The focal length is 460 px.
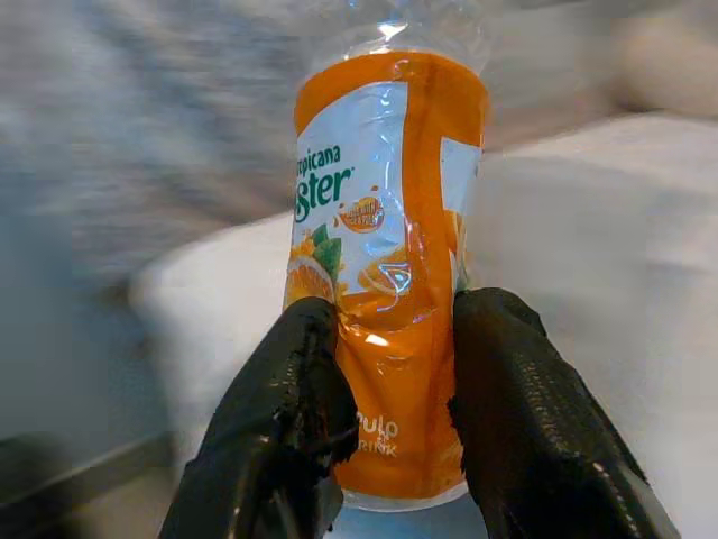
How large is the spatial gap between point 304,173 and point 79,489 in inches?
40.41

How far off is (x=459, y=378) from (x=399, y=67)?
0.069m

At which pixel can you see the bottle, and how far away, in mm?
(386,270), 96 mm

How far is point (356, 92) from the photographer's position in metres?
0.105

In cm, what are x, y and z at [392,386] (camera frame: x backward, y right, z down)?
(-8.9, 0.6, 2.4)

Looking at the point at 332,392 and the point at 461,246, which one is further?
the point at 461,246

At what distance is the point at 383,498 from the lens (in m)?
0.092

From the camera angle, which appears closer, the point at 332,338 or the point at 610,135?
the point at 332,338

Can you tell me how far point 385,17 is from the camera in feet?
0.367

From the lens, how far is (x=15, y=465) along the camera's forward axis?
814mm

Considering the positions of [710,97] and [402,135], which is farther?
[710,97]

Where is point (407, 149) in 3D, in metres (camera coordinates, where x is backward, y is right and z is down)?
(-0.100, 0.011, -0.025)

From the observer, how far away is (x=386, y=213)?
0.099m

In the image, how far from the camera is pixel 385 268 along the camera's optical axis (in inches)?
3.77

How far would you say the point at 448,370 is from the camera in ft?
0.300

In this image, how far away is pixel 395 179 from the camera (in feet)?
0.328

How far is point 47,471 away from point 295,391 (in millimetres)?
1029
